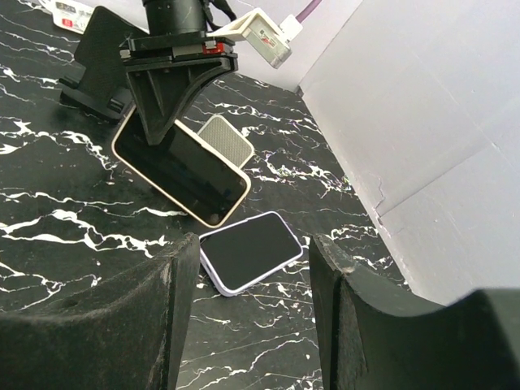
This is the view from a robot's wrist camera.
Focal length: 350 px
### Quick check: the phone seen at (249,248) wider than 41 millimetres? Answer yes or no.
Yes.

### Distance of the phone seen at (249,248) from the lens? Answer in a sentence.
The depth is 428 millimetres.

